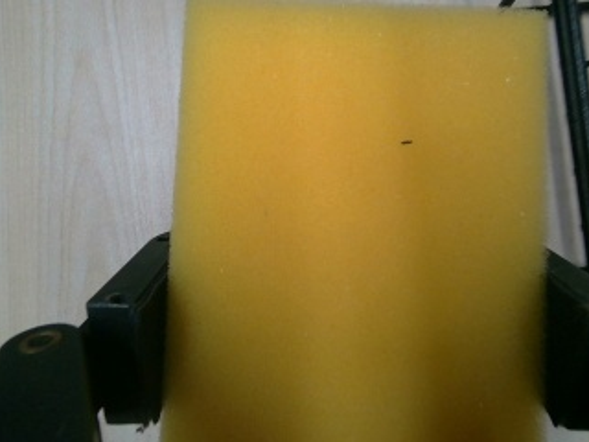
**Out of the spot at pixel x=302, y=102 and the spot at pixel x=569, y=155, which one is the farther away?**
spot at pixel x=569, y=155

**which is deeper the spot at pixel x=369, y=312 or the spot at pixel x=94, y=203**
spot at pixel x=94, y=203

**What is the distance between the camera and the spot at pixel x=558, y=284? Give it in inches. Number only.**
3.0

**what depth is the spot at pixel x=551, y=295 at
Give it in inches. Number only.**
3.0

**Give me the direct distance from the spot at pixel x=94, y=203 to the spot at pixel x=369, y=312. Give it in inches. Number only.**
5.2

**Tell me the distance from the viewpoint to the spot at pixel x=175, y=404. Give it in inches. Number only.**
2.9

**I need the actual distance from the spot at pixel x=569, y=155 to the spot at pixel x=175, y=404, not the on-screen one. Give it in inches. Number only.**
6.6

